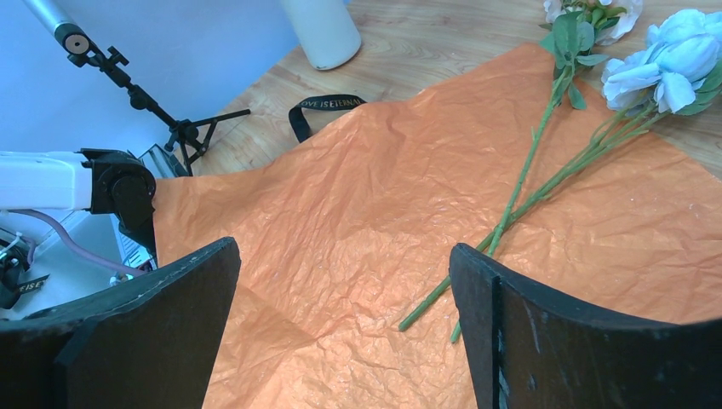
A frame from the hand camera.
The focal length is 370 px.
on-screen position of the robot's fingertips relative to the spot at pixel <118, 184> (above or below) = below
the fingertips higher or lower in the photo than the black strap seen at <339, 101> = lower
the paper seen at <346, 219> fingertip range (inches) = 10.1
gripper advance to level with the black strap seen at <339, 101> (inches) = 15.1
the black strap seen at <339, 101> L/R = left
